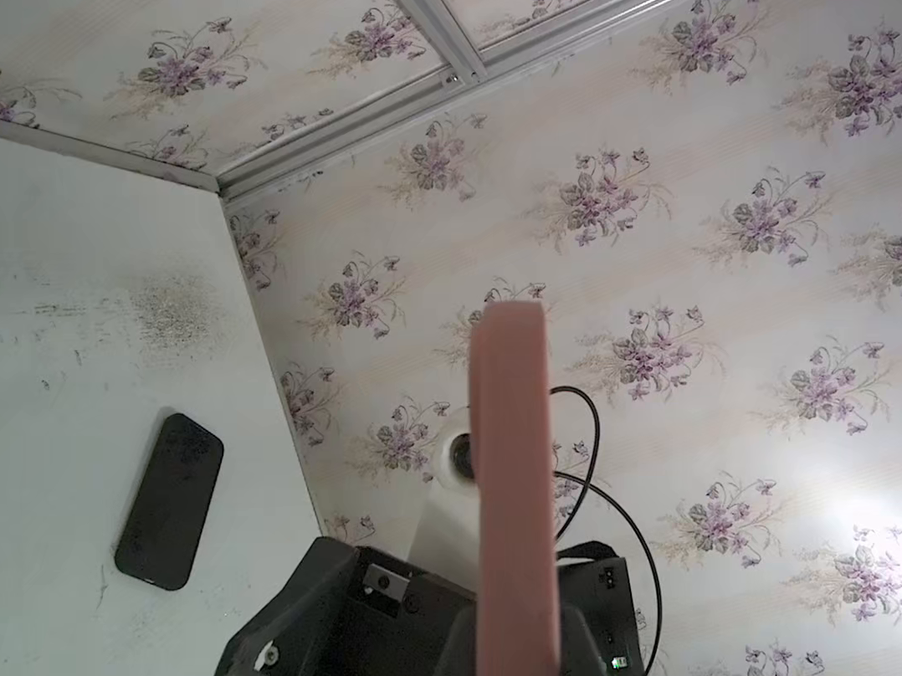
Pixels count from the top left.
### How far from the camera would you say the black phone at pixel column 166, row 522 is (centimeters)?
53.4 cm.

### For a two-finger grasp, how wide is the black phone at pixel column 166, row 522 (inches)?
2.7 in.

